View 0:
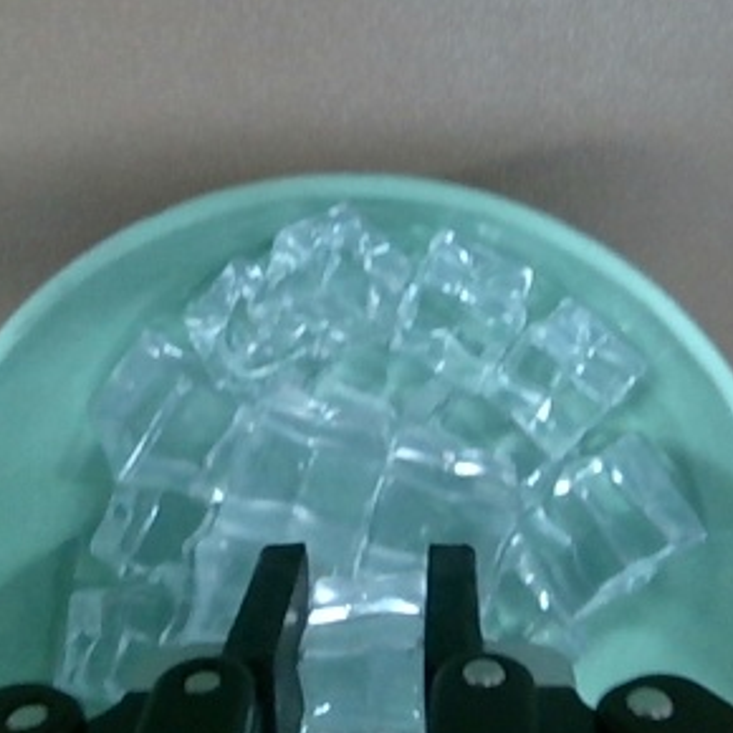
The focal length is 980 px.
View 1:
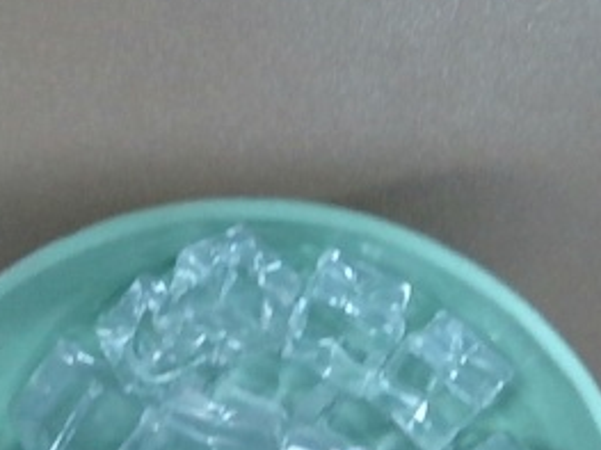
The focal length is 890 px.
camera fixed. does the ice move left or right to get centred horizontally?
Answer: left
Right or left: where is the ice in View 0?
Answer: right
